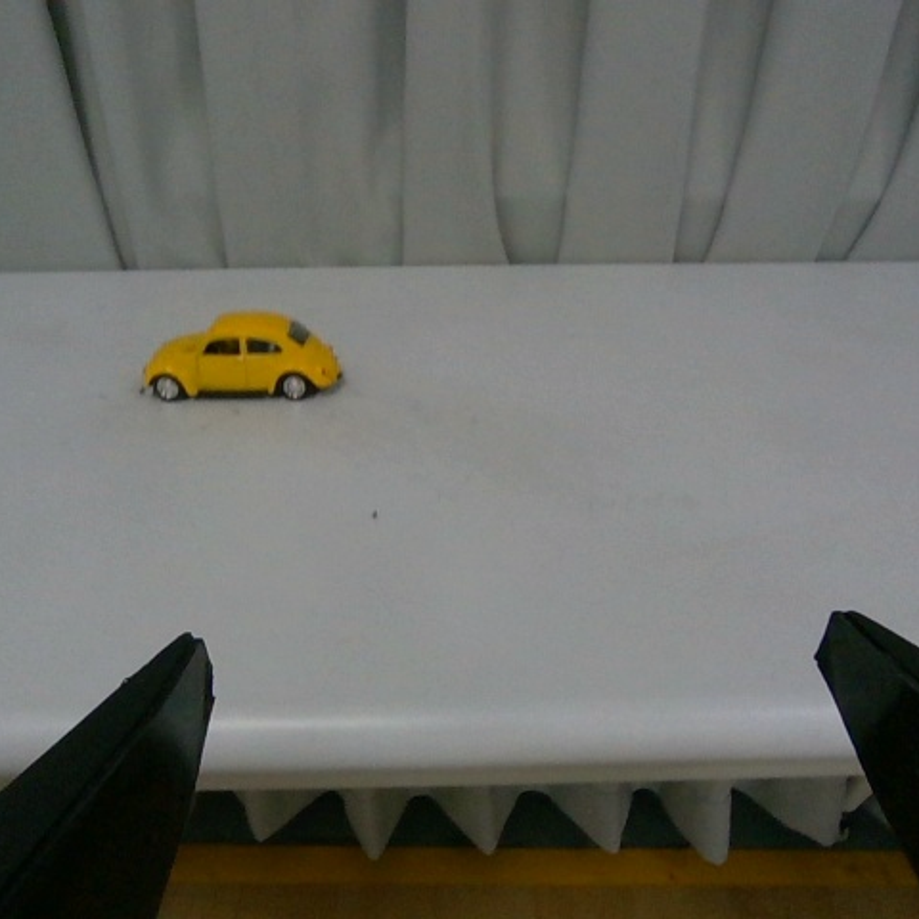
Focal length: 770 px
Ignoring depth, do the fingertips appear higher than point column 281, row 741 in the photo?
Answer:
Yes
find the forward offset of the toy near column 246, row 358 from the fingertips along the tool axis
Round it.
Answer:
Approx. 0.38 m
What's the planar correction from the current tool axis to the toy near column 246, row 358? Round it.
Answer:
0.12 m to the left, 0.11 m down
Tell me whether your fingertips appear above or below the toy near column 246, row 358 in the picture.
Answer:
Below
